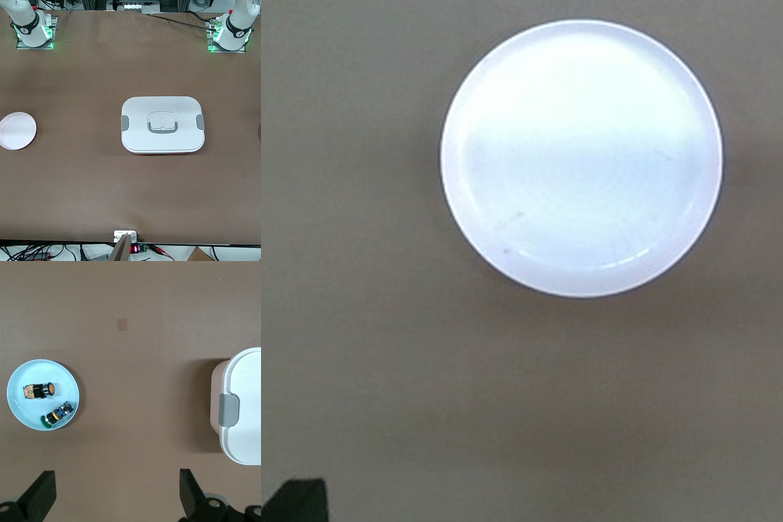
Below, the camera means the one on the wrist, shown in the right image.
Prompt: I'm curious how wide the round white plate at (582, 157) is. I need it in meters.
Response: approximately 0.184 meters

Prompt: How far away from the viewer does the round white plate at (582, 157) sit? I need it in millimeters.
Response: approximately 526 millimeters

